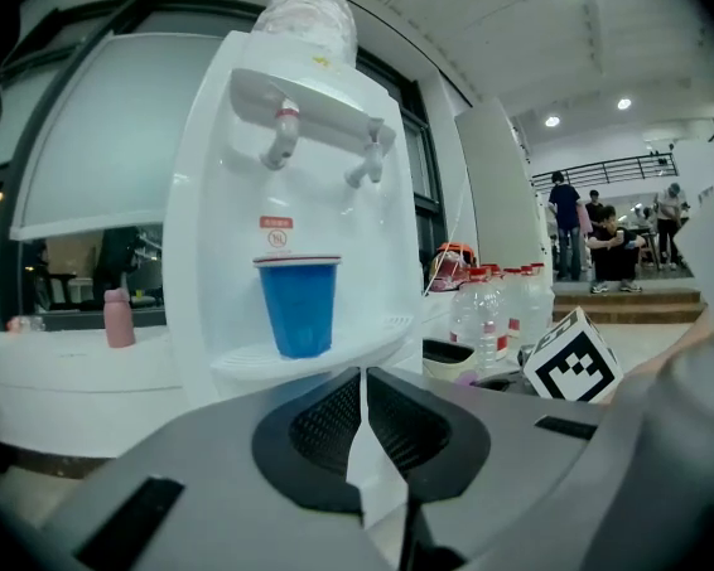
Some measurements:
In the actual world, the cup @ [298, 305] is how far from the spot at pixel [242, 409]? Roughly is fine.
Roughly 81 mm
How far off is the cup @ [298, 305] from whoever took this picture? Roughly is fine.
Roughly 136 mm
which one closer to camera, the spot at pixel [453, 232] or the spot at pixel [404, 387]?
The spot at pixel [404, 387]
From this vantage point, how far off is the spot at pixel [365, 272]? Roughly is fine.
Roughly 247 mm
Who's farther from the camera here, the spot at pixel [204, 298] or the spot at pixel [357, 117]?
The spot at pixel [357, 117]
